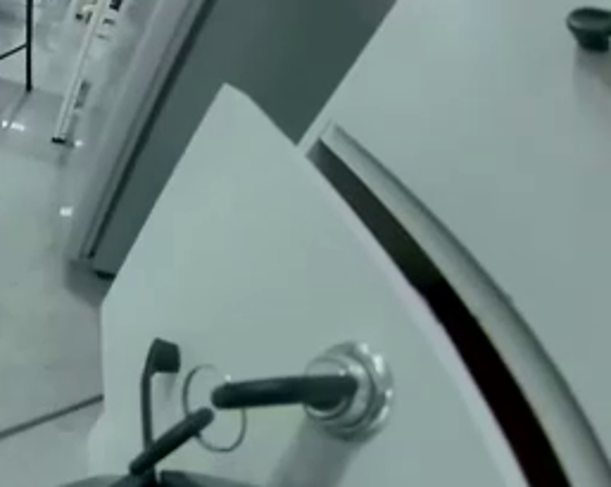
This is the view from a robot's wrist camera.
What's the length of the vector from the spot at (x=379, y=186) to the spot at (x=96, y=8) (centimeters)? Answer: approx. 95.5 cm
What's the length of the vector from the spot at (x=8, y=74) to the spot at (x=441, y=105) (centimeters)? Answer: approx. 154.6 cm
What's the length of the vector from the spot at (x=131, y=167) to the spot at (x=5, y=338) (centimeters)? Answer: approx. 32.9 cm
Identify the one closer to the camera: the spot at (x=8, y=74) or the spot at (x=205, y=27). Answer: the spot at (x=205, y=27)
How far does the camera sit from the spot at (x=5, y=338) (centimeters)? Answer: approx. 38.2 cm
Out of the spot at (x=96, y=8) and the spot at (x=131, y=167), which one is the farther away? Answer: the spot at (x=96, y=8)
Say whether the spot at (x=441, y=105) is located less than 7 cm from the camera that shot this. (yes/no) Answer: no
